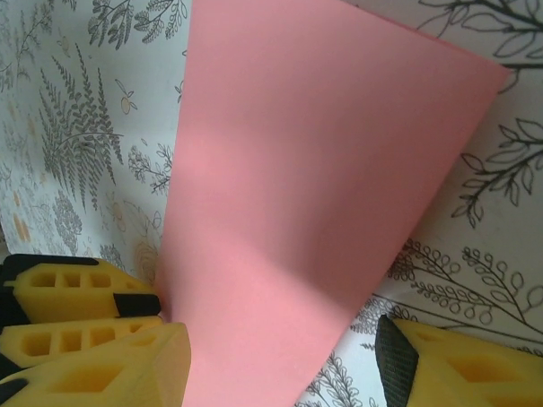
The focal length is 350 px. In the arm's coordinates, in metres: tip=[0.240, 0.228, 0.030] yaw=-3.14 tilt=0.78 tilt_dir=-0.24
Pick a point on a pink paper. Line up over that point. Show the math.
Pink paper: at (328, 118)
Going straight down, the gripper lands at: (326, 309)
Offset right in the image ≈ 0.000 m
Offset up in the image ≈ 0.056 m
Image right, in the arm's axes = (cos(yaw), sin(yaw)) = (cos(-3.14), sin(-3.14)) = (-1.000, -0.002)
Image up, in the arm's axes = (-sin(yaw), cos(yaw)) = (0.002, -1.000)
Move = offset right · image right + offset up · image up = 0.000 · (-1.000, -0.002) + 0.056 · (0.002, -1.000) = (0.000, -0.056) m
New position = tip + move = (0.240, 0.228) + (0.000, -0.056) = (0.240, 0.172) m
Length of the move = √(0.000² + (-0.056)²) = 0.056 m
Lined up to begin with (within 0.02 m)? 0.056 ≥ 0.02, so no
